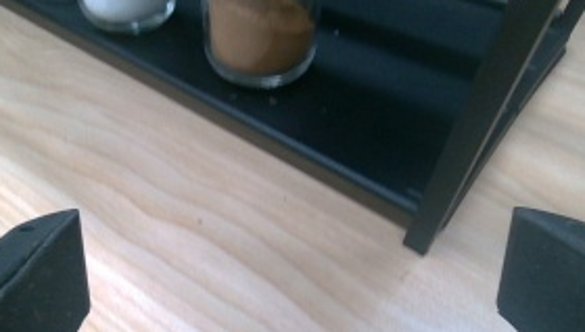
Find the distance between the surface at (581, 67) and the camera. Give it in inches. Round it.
12 in
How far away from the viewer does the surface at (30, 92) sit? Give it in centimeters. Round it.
26 cm
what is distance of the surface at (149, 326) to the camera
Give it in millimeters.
164 mm
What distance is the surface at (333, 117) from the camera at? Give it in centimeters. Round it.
23 cm
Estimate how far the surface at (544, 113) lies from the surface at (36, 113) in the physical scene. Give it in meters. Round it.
0.28 m
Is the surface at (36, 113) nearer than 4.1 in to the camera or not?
no
